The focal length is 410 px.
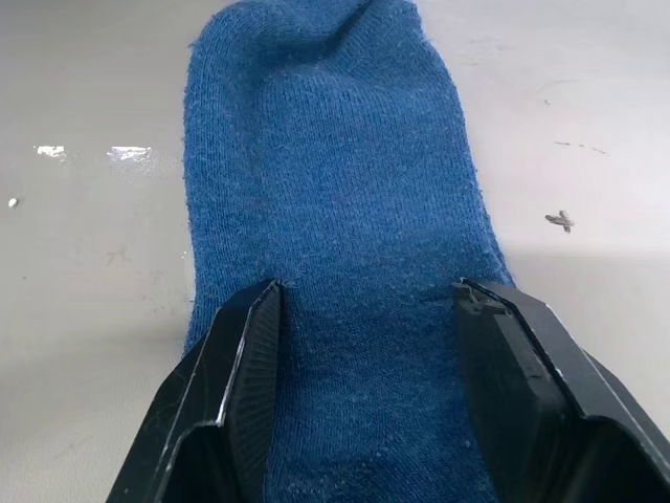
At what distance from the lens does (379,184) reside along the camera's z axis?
110 mm

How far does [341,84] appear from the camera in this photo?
0.392 ft

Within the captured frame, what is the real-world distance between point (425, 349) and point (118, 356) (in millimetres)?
73

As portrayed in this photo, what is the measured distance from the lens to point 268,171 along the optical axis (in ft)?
0.362

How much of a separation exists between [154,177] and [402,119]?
0.230ft

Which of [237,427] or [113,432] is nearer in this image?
[237,427]

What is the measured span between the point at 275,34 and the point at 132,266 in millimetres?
75

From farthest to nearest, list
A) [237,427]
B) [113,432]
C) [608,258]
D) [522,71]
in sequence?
[522,71]
[608,258]
[113,432]
[237,427]

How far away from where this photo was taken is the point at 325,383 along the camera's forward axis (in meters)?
0.094

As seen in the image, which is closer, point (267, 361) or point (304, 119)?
point (267, 361)

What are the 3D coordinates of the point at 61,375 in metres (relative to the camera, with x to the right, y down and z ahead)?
(-0.064, 0.029, 0.097)

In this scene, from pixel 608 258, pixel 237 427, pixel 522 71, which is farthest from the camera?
pixel 522 71

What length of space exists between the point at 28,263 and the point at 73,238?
0.013 m

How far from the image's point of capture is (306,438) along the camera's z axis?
0.292 ft

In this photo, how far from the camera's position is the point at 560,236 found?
121 millimetres

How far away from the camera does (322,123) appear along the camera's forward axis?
11.4cm

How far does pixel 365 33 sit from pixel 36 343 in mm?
125

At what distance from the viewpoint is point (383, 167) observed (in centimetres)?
11.2

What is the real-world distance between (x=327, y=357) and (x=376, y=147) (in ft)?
0.189

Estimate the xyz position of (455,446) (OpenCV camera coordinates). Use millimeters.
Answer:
(27, 42, 88)

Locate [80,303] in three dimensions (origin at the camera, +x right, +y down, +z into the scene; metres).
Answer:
(-0.063, 0.013, 0.104)

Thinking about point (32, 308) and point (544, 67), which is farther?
point (544, 67)

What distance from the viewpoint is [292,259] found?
102 millimetres
